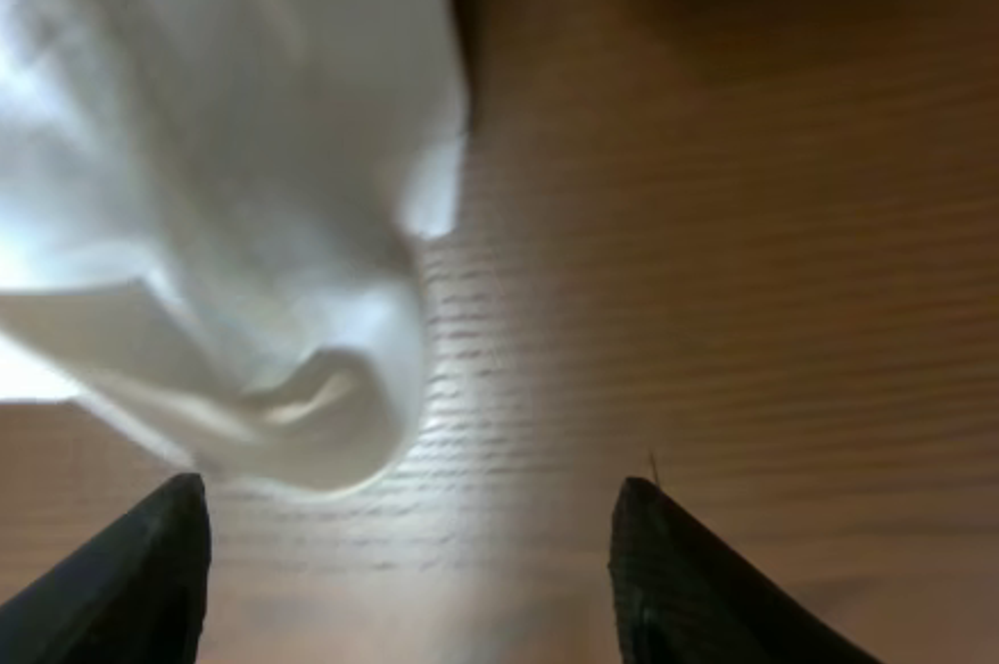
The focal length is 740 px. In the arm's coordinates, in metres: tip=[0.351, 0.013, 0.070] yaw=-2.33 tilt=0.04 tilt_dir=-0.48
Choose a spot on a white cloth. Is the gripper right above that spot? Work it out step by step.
White cloth: pixel (78, 73)
Where the gripper would land: (417, 279)
Offset right in the image ≈ -0.073 m
Offset up in the image ≈ 0.046 m
Image right, in the arm's axes = (cos(yaw), sin(yaw)) = (cos(-2.33), sin(-2.33)) = (-0.688, -0.725)
Image up, in the arm's axes = (-sin(yaw), cos(yaw)) = (0.725, -0.688)
Move = offset right × image right + offset up × image up = -0.073 × (-0.688, -0.725) + 0.046 × (0.725, -0.688) = (0.084, 0.021) m
Goal = tip + move = (0.351, 0.013) + (0.084, 0.021) = (0.435, 0.034) m
Length of the move = √(0.084² + 0.021²) = 0.087 m
Lined up (within 0.02 m)? 0.087 ≥ 0.02, so no
